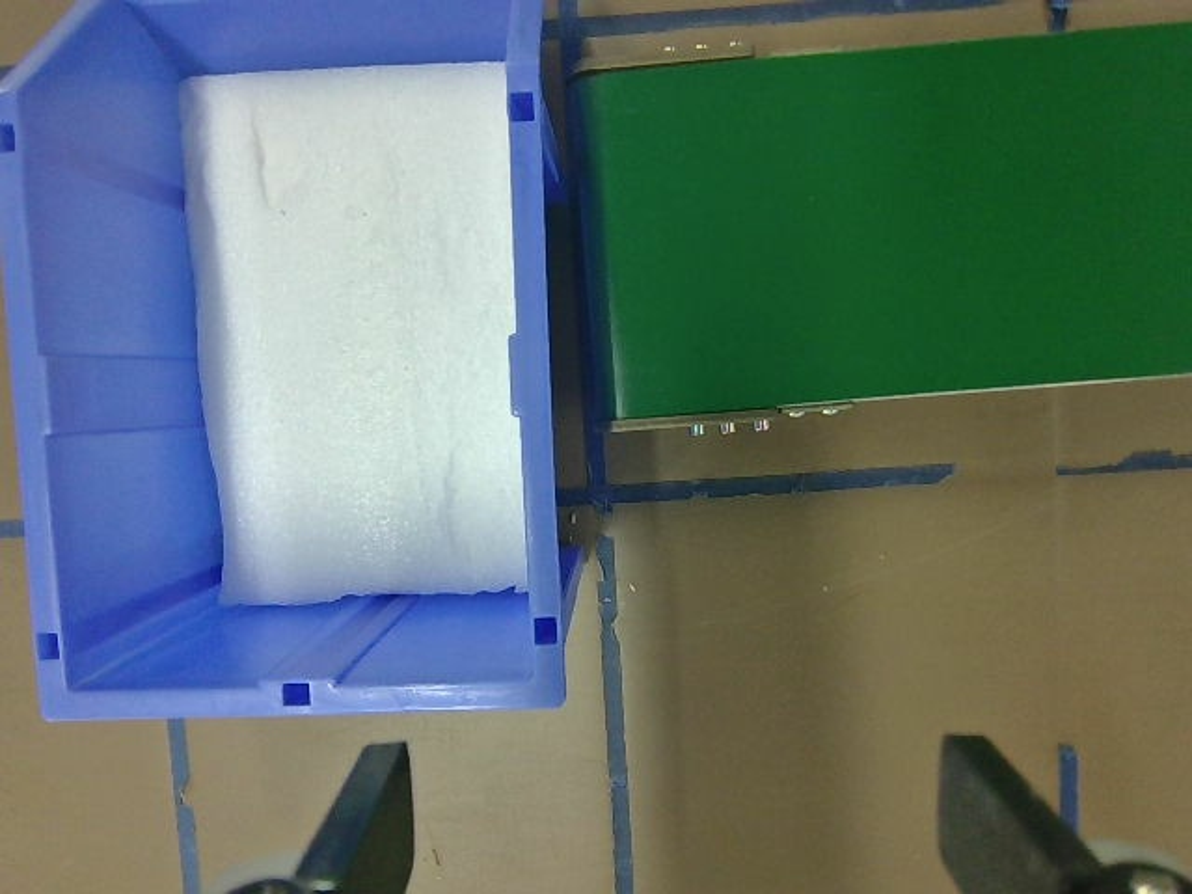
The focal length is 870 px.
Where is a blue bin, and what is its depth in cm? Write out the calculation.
Position in the image: (135, 634)
Opposite edges: (14, 372), (546, 339)
Apparent size = √((546 − 14)² + (372 − 339)²) = 533 px
True size ≈ 21.5 cm
Distance = focal length × true size ÷ apparent size = 870 × 21.5 ÷ 533 = 35.1 cm
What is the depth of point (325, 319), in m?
0.437
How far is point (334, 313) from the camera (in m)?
0.437
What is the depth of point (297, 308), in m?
0.437
